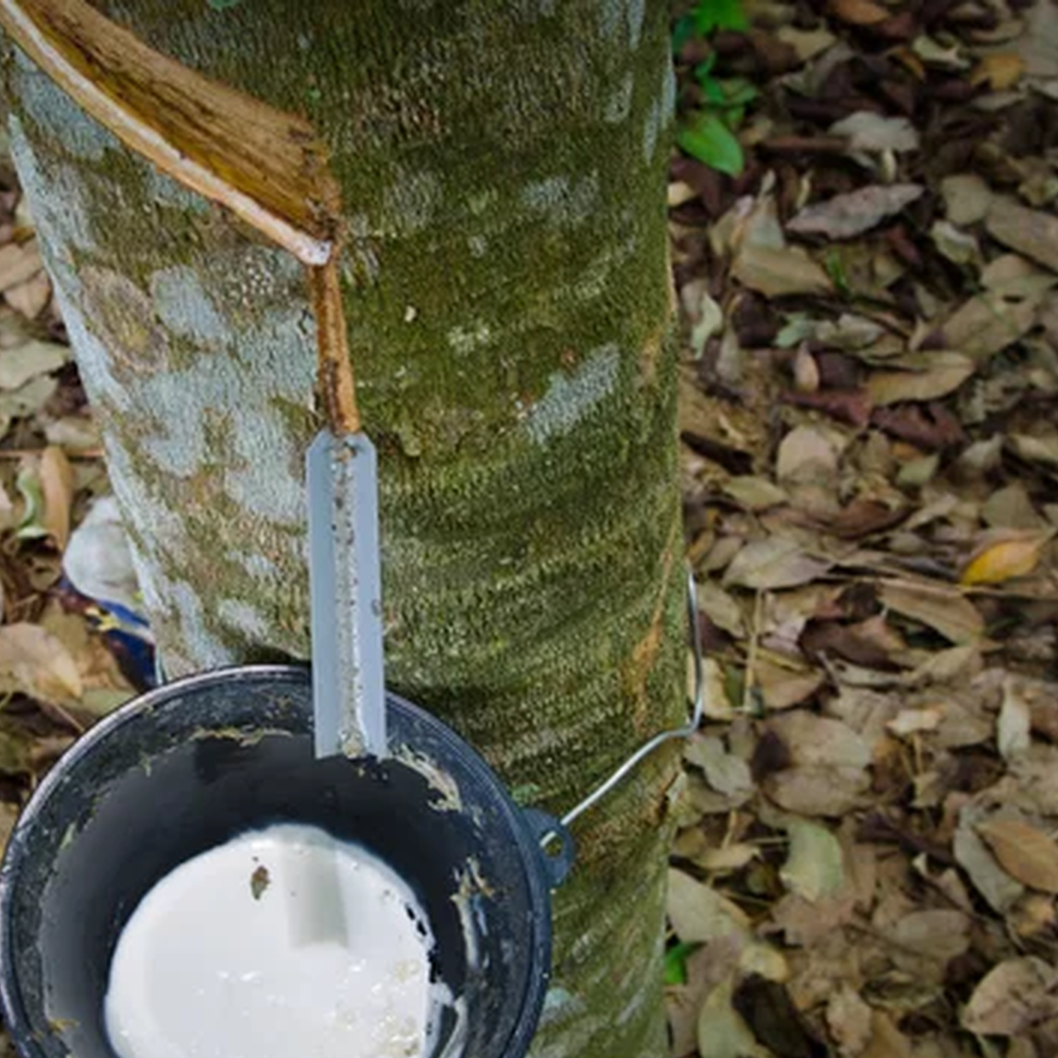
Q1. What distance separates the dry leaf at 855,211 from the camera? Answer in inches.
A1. 47.6 inches, roughly.

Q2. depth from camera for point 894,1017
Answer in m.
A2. Somewhere near 0.962 meters.

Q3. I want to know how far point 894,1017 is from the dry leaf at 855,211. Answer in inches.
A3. Just about 19.4 inches.

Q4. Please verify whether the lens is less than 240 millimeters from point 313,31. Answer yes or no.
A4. No.

